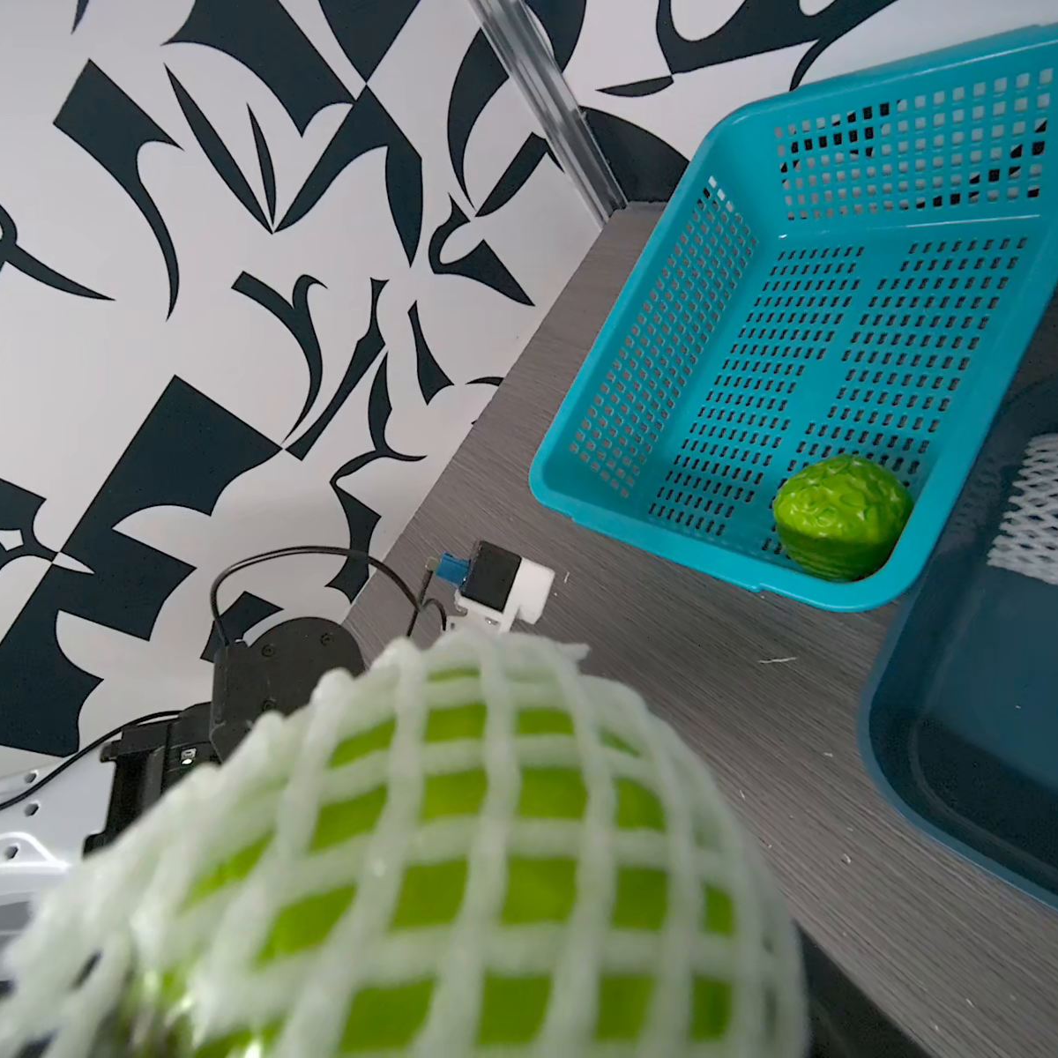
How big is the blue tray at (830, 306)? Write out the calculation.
True size ≈ 34.6 cm
Edge pixels: (701, 570), (948, 49)
Size in pixels = √((948 − 701)² + (570 − 49)²) = 577 px
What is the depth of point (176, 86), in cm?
49.8
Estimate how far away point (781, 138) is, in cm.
46.9
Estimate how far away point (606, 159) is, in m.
0.699
